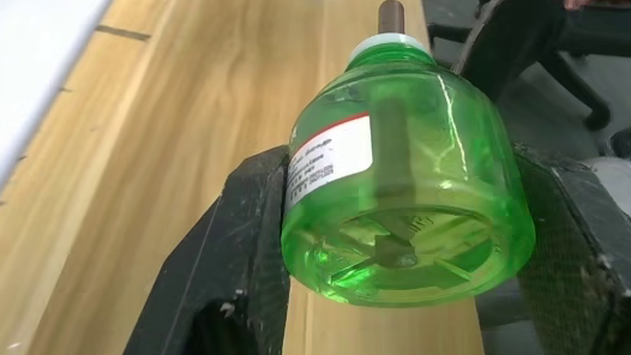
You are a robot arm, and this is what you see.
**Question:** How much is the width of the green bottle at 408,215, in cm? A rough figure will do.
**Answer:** Somewhere near 4 centimeters.

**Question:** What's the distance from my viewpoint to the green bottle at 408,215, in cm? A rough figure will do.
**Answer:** It's roughly 7 centimeters from the lens.

